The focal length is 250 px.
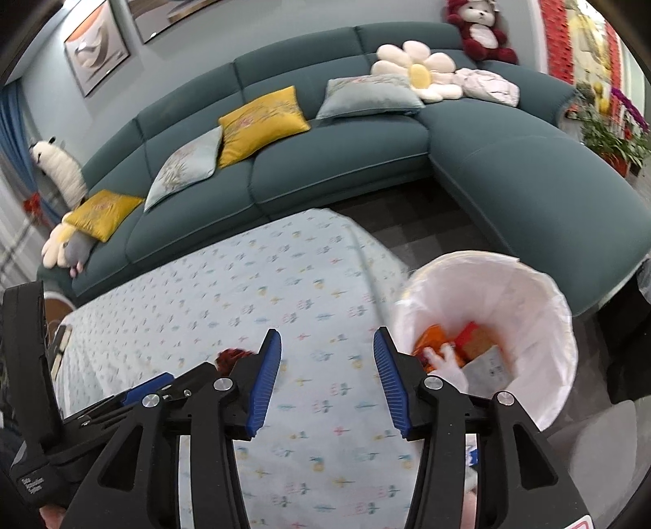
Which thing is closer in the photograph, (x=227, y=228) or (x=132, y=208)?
(x=227, y=228)

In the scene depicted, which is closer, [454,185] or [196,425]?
[196,425]

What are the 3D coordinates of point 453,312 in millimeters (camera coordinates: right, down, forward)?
(218, 67, 395)

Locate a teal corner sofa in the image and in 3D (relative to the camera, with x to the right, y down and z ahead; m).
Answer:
[326, 163], at (-0.004, -0.382, 0.818)

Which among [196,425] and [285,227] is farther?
[285,227]

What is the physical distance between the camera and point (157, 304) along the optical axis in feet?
1.523

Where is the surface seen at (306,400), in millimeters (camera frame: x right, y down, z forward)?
(-25, 151, 275)

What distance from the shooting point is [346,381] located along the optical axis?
278 millimetres

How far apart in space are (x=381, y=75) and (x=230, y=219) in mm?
931

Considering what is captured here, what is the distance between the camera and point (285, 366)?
310mm

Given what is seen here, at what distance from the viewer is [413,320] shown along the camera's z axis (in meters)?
0.323

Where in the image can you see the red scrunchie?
[230, 358]

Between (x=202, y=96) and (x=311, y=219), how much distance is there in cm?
125.2

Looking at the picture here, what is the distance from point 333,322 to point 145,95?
177.1 centimetres

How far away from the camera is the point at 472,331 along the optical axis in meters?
0.385

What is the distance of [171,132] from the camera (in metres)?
1.104

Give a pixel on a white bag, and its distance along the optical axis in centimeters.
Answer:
[529,293], 27.6 centimeters

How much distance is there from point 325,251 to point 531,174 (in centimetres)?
58.3

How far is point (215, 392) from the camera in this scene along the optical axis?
2.84 inches

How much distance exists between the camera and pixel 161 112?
103.6cm
